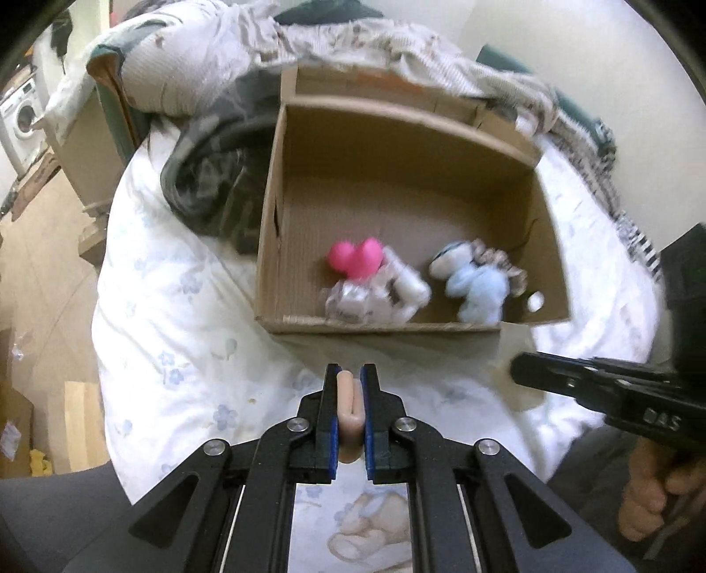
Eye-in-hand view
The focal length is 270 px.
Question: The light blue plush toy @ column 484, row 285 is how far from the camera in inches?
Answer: 8.6

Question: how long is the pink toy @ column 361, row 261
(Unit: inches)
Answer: 1.9

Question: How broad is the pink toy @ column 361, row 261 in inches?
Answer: 1.2

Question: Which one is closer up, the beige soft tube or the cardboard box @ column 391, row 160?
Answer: beige soft tube

